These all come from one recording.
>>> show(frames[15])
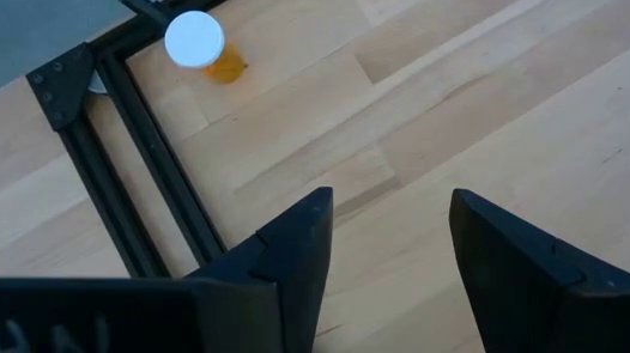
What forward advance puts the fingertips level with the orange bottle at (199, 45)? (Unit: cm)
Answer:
21.7 cm
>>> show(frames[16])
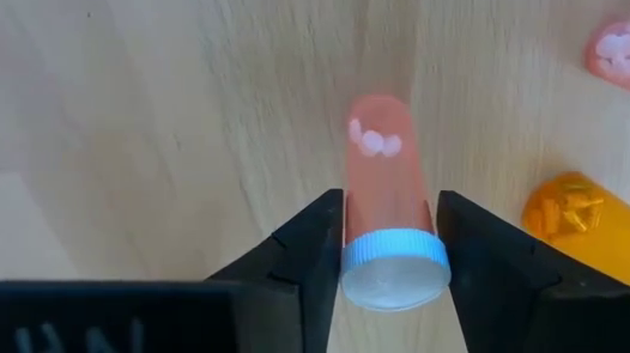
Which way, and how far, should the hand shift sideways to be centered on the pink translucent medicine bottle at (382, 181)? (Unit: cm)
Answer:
left 0.3 cm
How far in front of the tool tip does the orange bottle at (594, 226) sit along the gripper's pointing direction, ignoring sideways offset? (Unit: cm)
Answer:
3.6 cm
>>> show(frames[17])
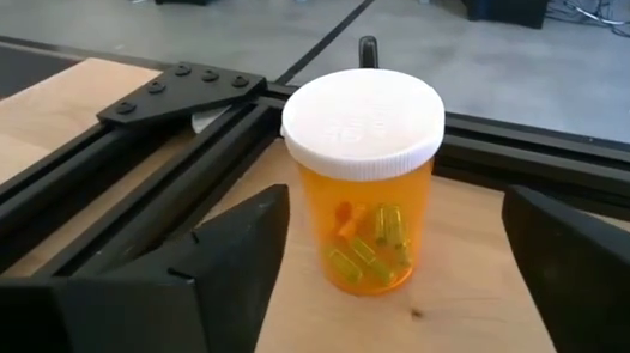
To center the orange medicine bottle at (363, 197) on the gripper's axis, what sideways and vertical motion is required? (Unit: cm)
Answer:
left 0.9 cm, then up 0.7 cm
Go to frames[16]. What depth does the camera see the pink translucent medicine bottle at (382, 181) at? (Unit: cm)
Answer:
11.1 cm
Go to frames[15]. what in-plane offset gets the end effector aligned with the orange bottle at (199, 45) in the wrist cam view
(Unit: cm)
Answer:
left 13.7 cm, then up 2.3 cm
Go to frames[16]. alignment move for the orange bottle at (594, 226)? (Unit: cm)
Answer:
right 8.4 cm, then down 2.9 cm
